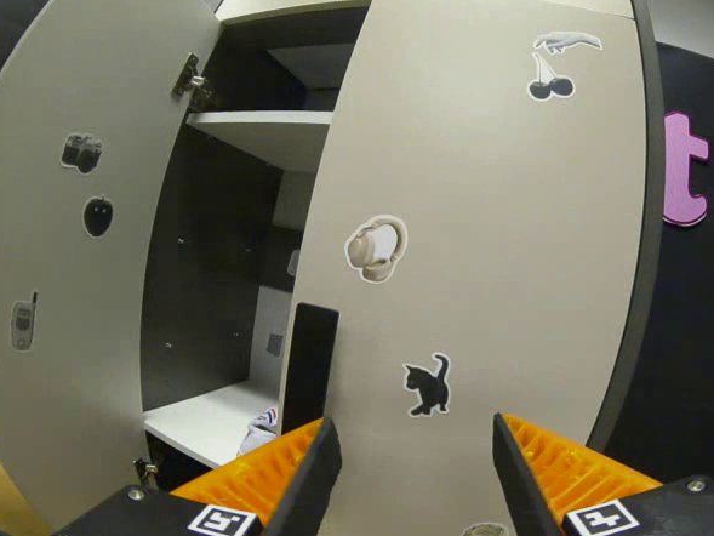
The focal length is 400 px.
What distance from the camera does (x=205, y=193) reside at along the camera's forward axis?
50.8 cm

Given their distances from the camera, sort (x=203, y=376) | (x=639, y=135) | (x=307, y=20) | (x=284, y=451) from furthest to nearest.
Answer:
(x=203, y=376) > (x=307, y=20) > (x=639, y=135) > (x=284, y=451)

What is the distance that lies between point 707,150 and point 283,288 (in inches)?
33.56

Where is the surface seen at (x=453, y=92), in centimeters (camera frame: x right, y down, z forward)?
(7.3, -15.6, 26.9)

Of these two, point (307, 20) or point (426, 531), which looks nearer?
point (426, 531)

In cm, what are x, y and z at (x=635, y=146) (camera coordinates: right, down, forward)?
(20.3, -10.0, 21.7)

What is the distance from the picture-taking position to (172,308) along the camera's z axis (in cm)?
49.3

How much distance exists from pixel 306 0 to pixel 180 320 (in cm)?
49.9

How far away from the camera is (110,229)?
365 mm

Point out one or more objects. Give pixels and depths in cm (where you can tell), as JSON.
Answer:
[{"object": "white shoe", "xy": [258, 425]}, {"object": "black handle", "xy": [308, 366], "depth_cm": 28.5}]

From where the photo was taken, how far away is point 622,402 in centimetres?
22.4

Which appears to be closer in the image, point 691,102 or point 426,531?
point 426,531

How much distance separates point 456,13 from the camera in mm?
269

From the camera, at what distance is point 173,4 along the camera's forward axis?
317 mm

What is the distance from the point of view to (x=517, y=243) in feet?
0.827

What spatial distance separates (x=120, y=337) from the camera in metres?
0.403

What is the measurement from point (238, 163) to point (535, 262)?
473 mm

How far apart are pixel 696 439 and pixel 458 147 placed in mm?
775
